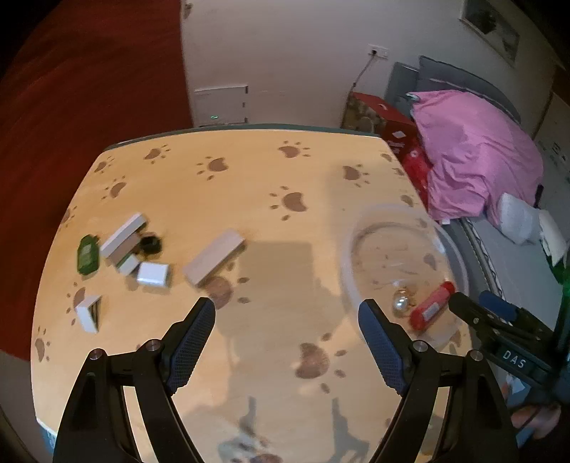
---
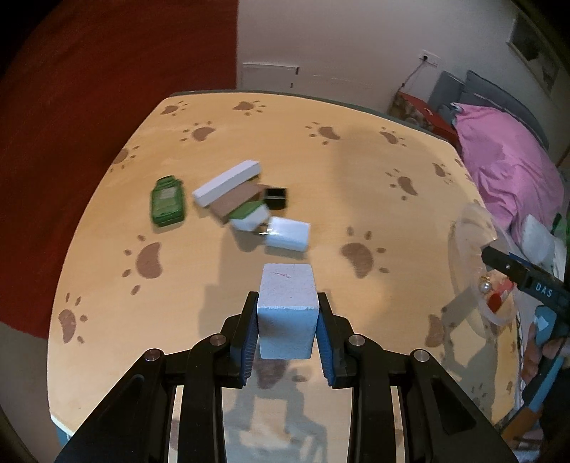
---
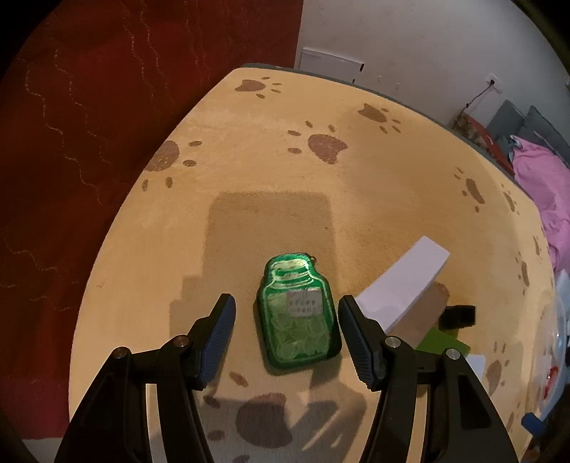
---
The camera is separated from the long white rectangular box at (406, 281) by 12.9 cm.
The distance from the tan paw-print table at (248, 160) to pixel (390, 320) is 16.3 cm.
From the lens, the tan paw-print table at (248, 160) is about 17.9 cm away.
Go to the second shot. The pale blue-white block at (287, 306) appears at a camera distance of 9.8 cm.
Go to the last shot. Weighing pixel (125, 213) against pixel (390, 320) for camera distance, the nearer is pixel (390, 320).
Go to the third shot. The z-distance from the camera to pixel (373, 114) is 23.6 cm.
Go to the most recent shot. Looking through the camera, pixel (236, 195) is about 16.3 cm away.
